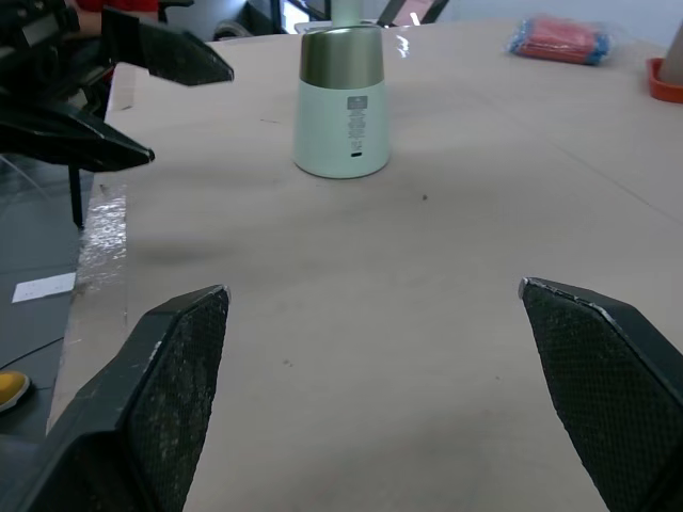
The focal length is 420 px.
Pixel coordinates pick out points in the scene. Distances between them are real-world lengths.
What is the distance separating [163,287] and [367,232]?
0.415 ft

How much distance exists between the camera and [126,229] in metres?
0.269

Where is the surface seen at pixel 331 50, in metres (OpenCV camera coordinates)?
(-0.008, -0.139, 0.277)

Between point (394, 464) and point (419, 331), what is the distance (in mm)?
69

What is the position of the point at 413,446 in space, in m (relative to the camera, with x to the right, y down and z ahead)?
(0.028, 0.074, 0.164)

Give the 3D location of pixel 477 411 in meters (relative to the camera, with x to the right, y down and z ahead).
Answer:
(0.056, 0.063, 0.172)

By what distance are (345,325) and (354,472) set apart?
0.072 m

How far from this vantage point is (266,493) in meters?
0.150

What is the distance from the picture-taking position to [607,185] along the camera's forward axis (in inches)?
12.56

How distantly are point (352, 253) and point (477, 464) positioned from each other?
135mm

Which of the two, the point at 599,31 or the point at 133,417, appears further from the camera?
the point at 599,31

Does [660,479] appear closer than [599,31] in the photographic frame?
Yes

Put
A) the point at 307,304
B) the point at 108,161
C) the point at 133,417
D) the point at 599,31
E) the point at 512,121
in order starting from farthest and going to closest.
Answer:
the point at 599,31 > the point at 512,121 > the point at 307,304 > the point at 108,161 > the point at 133,417

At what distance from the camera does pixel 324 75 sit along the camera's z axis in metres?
0.286

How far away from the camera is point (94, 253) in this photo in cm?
25.1

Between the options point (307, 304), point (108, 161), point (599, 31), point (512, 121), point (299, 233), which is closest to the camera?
point (108, 161)

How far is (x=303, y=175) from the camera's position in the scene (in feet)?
1.064

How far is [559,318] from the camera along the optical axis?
3.33 inches

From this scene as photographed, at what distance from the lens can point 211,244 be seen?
0.848 ft

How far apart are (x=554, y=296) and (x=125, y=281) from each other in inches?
8.72

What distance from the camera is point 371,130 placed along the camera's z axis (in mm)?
306

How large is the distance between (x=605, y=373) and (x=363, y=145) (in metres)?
0.260

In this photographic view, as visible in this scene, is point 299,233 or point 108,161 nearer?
point 108,161
